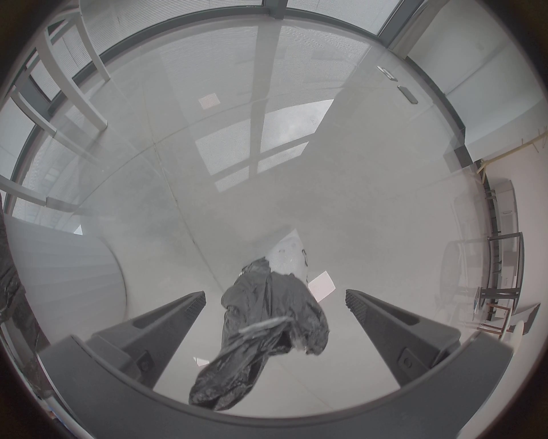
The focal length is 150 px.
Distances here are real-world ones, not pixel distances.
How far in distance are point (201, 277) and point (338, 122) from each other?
418 millimetres

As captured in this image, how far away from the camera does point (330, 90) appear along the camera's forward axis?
1.038 feet

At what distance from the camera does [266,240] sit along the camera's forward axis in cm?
22.4

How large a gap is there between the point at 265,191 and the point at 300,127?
0.531 feet

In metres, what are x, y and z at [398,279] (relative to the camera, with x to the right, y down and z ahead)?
(0.278, 0.134, 0.255)

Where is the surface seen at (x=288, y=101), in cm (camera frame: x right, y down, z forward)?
(3.3, -27.0, 28.1)

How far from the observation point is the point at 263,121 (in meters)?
0.260

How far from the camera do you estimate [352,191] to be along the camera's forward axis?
0.265m

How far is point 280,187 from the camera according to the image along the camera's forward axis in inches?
9.51

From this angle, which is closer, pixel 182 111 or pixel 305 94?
pixel 182 111

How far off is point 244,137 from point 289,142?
85mm

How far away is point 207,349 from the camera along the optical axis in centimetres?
17.9

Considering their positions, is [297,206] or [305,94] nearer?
[297,206]

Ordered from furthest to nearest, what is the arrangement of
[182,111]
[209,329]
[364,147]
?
1. [364,147]
2. [182,111]
3. [209,329]

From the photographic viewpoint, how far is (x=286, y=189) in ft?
0.797

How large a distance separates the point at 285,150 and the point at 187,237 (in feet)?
0.731

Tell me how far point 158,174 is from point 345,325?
0.432m

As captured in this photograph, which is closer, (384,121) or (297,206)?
(297,206)

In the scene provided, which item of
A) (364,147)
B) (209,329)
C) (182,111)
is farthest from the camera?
(364,147)

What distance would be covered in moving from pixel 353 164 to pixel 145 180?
15.89 inches

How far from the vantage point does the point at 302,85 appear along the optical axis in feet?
0.990

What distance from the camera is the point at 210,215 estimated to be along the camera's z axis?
0.216 metres

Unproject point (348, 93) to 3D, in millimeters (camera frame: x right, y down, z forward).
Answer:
(226, -379, 330)
